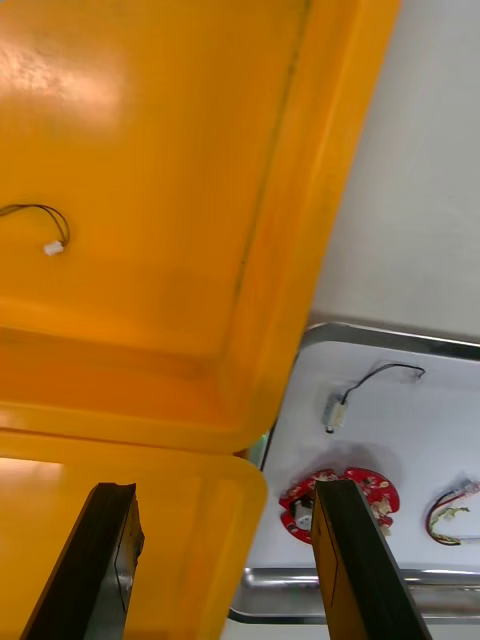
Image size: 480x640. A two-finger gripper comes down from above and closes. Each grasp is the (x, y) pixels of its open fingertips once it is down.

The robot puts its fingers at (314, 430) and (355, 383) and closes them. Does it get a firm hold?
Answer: No

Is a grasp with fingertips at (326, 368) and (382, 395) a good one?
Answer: No

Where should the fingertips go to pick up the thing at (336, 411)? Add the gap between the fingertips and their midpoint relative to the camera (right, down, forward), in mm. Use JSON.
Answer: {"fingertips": [[311, 406], [352, 416]], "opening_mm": 33, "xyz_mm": [72, 72, 277]}

